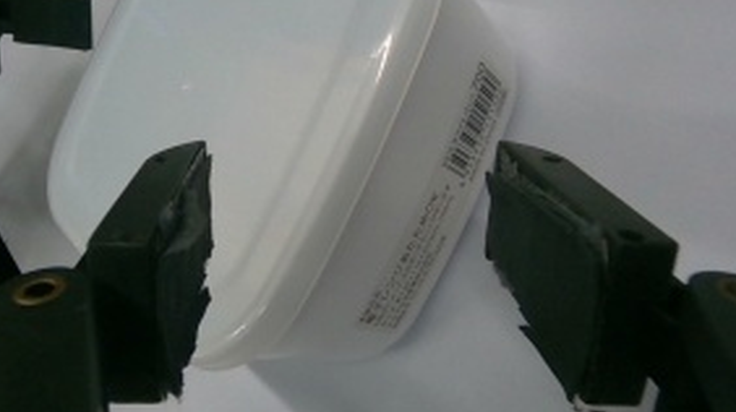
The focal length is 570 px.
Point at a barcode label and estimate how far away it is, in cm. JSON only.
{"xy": [484, 100], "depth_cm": 14.4}
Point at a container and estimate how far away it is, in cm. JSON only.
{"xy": [301, 48], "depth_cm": 12.3}
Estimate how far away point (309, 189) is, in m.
0.109
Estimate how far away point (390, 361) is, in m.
0.159
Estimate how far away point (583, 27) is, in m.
0.152
